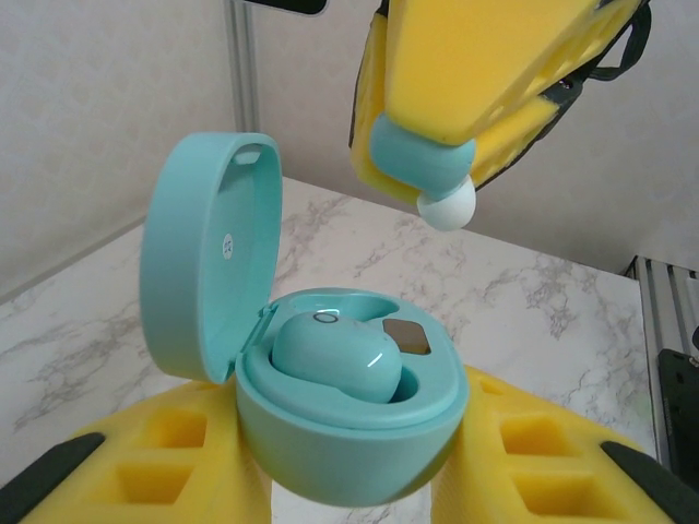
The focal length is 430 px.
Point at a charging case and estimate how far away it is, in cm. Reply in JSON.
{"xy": [341, 450], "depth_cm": 5.5}
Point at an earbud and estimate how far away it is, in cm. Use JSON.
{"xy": [333, 349], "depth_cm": 6.3}
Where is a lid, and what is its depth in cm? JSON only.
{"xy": [200, 332], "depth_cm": 5.4}
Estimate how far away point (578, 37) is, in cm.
7.7
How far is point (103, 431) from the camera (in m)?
0.06
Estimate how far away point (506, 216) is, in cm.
72.3
